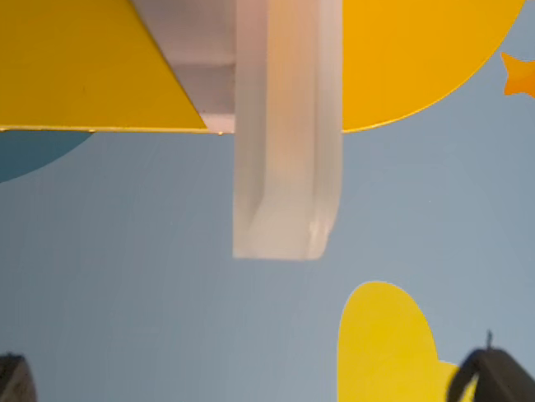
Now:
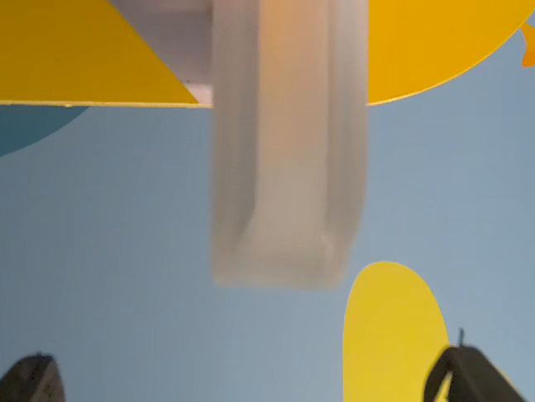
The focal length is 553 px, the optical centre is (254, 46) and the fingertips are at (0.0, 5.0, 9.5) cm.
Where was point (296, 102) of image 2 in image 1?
[292, 108]
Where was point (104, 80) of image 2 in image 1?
[129, 108]
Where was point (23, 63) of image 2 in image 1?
[54, 90]
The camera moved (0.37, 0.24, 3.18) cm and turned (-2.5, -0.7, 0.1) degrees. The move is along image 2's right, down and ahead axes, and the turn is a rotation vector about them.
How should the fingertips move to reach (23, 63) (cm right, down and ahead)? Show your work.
Match in image 1: (54, 90)
Lens distortion: small
With the camera's turn undone = (54, 90) rotated by (2.5, 0.7, -0.1) degrees = (62, 66)
Shift in x = 62 - 23 = 39 px
Pixels from centre = 62 - 254 = -192 px
Depth = (focal length * move right - pixels from centre * move ahead) / shift = (553 * 0.37 - (-192) * 3.18) / 39 = (204.61 - (-610.56)) / 39 = 815.17 / 39 = 20.9 cm
Right of the camera = (x - centre x) * depth / focal length = (23 - 254) * 20.9 / 553 = -8.7 cm
Down from the camera = (y - centre y) * depth / focal length = (63 - 46) * 20.9 / 553 = 0.6 cm
Offset = (right, down, depth) - fingertips = (-8.7, 0.6, 20.9) - (0.0, 5.0, 9.5) = (-8.7, -4.4, 11.4) cm
Between the fingers? no
